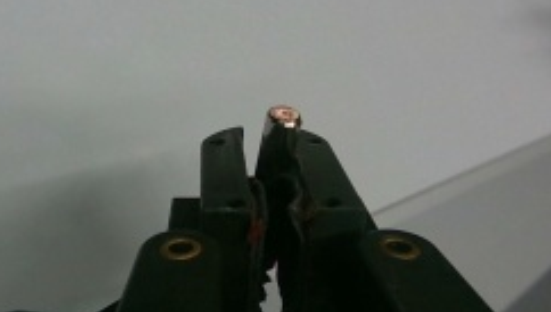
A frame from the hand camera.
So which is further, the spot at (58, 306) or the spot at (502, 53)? The spot at (502, 53) is further.
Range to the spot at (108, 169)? It's about 0.135 metres away.
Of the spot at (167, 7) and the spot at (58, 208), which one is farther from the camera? The spot at (167, 7) sits farther back.
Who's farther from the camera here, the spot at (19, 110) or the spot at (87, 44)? I'd go with the spot at (87, 44).
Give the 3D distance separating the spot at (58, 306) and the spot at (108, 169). About 0.040 metres apart.
